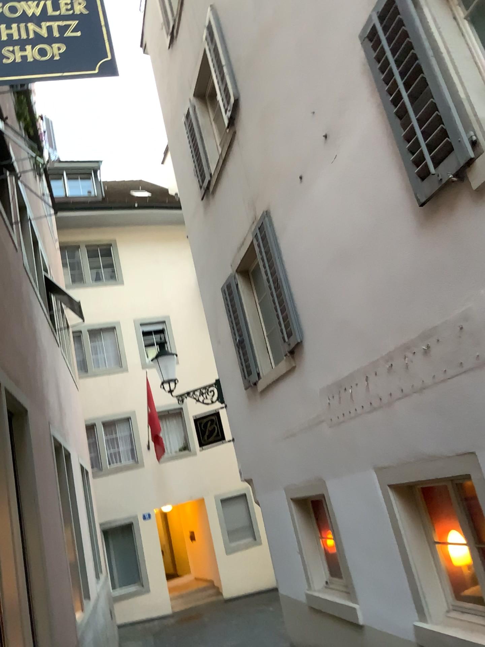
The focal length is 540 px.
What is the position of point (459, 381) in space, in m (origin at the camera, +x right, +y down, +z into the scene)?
(1.38, 0.41, 3.41)

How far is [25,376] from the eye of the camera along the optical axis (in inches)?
183

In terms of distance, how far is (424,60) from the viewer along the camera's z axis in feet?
10.5

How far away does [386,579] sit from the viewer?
14.9ft

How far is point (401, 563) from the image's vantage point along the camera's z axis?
428 centimetres

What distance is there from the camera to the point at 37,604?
170 inches

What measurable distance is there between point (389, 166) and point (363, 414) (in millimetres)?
2036

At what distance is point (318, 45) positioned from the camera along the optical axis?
14.6 feet

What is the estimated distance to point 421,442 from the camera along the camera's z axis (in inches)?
152

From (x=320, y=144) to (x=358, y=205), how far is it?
2.66 ft

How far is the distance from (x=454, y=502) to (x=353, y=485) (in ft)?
3.64

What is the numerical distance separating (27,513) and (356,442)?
275 centimetres

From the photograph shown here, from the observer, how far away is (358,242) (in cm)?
428

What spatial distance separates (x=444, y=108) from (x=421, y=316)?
132 centimetres

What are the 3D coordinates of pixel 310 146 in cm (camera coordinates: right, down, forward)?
(63, -153, 486)

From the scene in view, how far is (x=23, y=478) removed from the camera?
4070 millimetres

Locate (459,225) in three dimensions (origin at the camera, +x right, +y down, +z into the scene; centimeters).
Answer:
(129, -54, 317)
